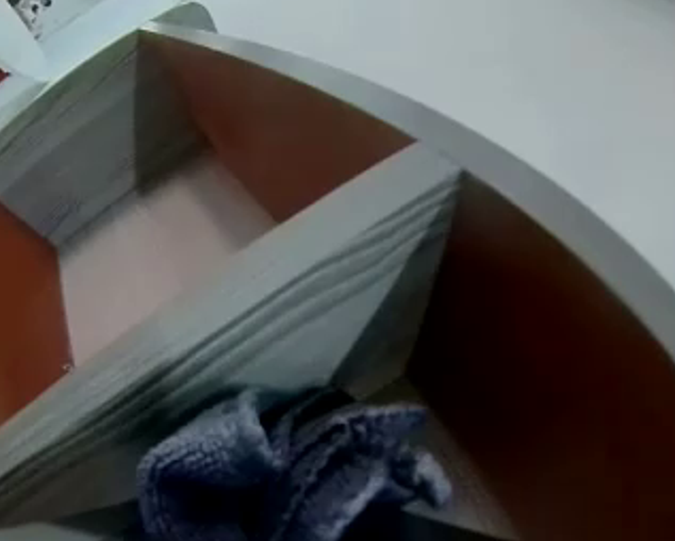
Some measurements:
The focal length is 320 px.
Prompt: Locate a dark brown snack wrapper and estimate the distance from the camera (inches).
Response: No dark brown snack wrapper in view, so I can't say.

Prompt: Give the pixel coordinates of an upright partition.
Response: 220,337

